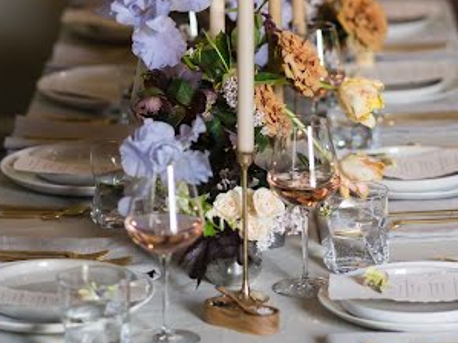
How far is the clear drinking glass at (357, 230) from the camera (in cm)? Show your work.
Endpoints: (352, 195), (352, 271)
Physical size ≈ 10.1 cm
Apparent size = 271 - 195 = 76 px
Focal length ≈ 2050 px
Depth = focal length · physical size / apparent size = 2050 · 10.1 / 76 = 272.4 cm
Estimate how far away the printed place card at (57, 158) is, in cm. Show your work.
Endpoints: (15, 158), (91, 163)
Physical size ≈ 11.9 cm
Apparent size = √((91 - 15)² + (163 - 158)²) = 76 px
Depth = focal length · physical size / apparent size = 2050 · 11.9 / 76 = 321.0 cm
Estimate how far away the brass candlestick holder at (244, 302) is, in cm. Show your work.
Endpoints: (249, 154), (209, 324)
Physical size ≈ 21.4 cm
Apparent size = √((249 - 209)² + (324 - 154)²) = 175 px
Depth = focal length · physical size / apparent size = 2050 · 21.4 / 175 = 250.7 cm
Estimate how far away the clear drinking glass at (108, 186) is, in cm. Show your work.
Endpoints: (108, 143), (109, 229)
Physical size ≈ 11.8 cm
Apparent size = √((109 - 108)² + (229 - 143)²) = 86 px
Depth = focal length · physical size / apparent size = 2050 · 11.8 / 86 = 281.3 cm
